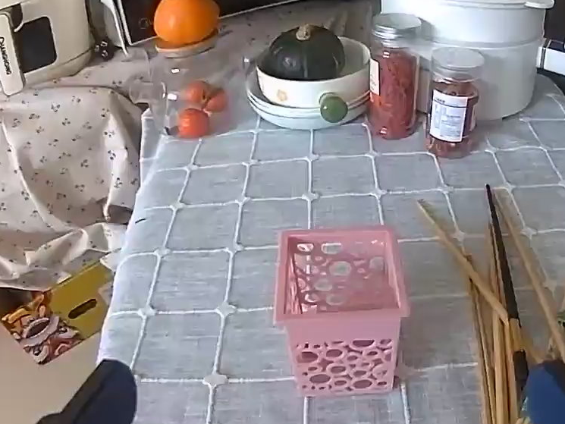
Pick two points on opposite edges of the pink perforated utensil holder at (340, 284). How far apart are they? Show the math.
Physical span ≈ 11.4 cm
Opposite edges: (337, 230), (345, 393)
Span in pixels = √((345 - 337)² + (393 - 230)²) = 163 px
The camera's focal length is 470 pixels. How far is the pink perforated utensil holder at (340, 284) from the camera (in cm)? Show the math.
Distance from the camera = focal length · physical span / span in pixels = 470 · 11.4 / 163 = 32.9 cm
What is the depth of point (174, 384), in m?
0.33
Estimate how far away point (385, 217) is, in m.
0.46
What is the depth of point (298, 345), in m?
0.28
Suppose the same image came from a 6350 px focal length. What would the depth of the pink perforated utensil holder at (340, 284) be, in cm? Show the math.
Distance from the camera = focal length · physical span / span in pixels = 6350 · 11.4 / 163 = 444.1 cm
